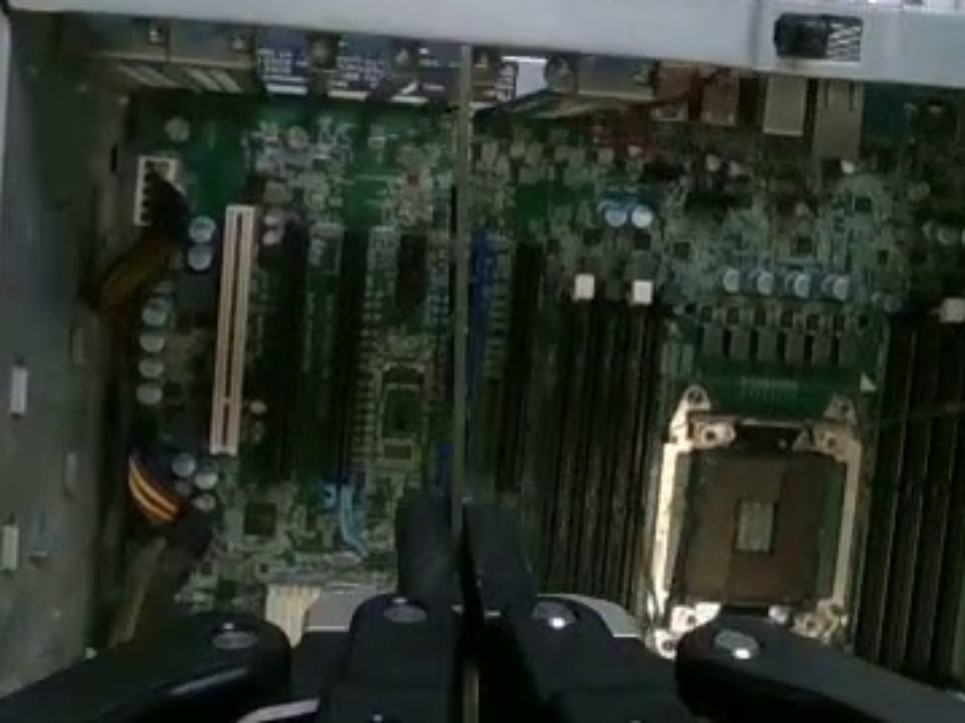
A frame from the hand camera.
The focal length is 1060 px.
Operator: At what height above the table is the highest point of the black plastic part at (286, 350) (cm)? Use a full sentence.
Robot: Measured up from the table, the highest point of the black plastic part at (286, 350) is at 2.4 centimeters.
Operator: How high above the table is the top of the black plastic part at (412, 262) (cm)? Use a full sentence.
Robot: The top of the black plastic part at (412, 262) is 2.4 centimeters above the table.
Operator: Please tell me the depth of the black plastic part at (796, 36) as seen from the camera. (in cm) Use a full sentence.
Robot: From where the picture was taken, the black plastic part at (796, 36) is about 22.9 centimeters away.
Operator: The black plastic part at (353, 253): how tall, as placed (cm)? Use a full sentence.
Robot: As it sits, the black plastic part at (353, 253) is 2.5 centimeters tall.
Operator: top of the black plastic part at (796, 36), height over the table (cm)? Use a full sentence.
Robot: The top of the black plastic part at (796, 36) is 17.0 centimeters above the table.
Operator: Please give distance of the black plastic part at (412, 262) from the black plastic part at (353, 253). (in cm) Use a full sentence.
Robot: The black plastic part at (353, 253) lies at a distance from the black plastic part at (412, 262) of about 2.1 centimeters.
